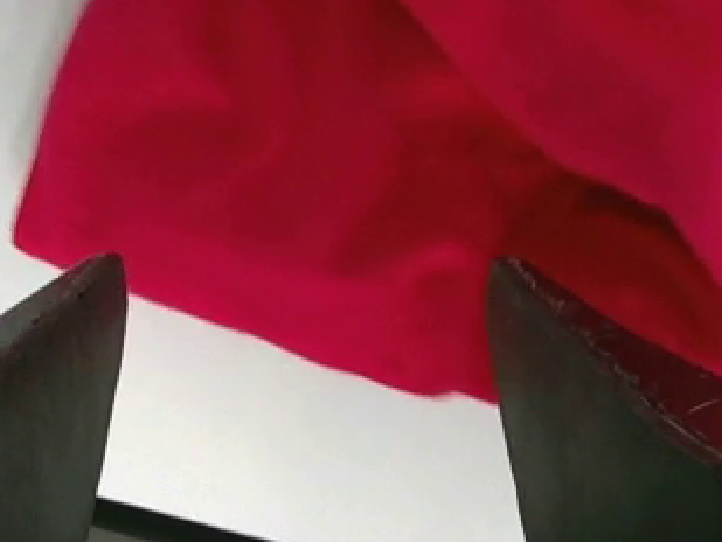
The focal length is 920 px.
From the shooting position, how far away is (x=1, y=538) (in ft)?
0.304

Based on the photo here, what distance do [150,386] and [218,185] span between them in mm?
77

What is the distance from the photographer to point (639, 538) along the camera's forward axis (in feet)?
0.281

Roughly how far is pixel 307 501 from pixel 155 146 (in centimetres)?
12.6

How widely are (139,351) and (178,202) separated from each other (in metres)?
0.060

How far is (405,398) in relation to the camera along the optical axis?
0.261 metres

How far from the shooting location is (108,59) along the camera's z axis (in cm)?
19.2

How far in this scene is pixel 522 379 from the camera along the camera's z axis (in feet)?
0.427

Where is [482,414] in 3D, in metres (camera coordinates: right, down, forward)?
(0.034, 0.040, 0.266)

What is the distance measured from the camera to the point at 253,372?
25.2cm

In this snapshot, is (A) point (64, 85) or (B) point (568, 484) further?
(A) point (64, 85)

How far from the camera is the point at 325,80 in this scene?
19.2 cm

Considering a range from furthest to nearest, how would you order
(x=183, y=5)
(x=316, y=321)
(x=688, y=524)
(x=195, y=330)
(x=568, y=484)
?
(x=195, y=330), (x=316, y=321), (x=183, y=5), (x=568, y=484), (x=688, y=524)

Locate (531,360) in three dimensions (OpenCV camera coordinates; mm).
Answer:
(22, 12, 124)

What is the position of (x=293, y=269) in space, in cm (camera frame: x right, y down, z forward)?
(-1.5, -0.1, 20.3)

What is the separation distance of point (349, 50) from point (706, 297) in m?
0.088

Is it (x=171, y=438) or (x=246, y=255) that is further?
(x=171, y=438)

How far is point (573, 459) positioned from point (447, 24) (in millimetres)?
94

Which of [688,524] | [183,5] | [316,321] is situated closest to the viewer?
[688,524]

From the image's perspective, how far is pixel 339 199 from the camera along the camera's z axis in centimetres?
19.8

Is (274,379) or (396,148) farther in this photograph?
(274,379)

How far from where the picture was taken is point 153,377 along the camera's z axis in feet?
0.823
